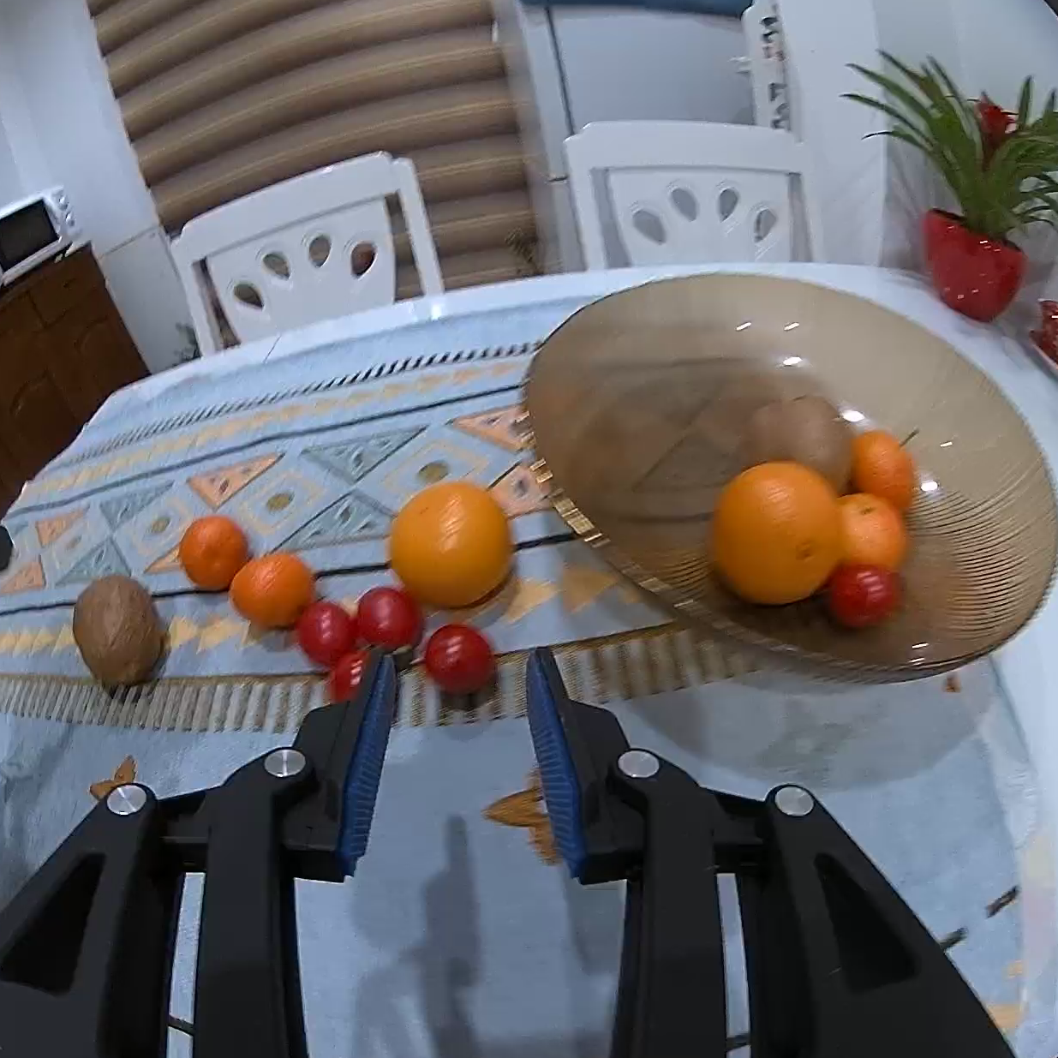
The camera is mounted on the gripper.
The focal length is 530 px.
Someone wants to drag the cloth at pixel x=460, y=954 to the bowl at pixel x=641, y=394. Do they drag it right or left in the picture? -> right
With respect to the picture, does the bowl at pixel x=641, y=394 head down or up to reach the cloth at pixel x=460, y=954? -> down
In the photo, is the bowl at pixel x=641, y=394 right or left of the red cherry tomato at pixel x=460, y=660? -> right
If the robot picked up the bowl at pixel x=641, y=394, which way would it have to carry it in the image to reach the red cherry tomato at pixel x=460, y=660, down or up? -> down
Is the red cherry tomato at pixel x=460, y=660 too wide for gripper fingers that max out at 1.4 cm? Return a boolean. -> true
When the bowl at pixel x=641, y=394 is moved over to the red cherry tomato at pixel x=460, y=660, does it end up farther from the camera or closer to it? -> closer
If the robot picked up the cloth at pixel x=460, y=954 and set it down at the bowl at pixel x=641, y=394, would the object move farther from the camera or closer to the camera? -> farther
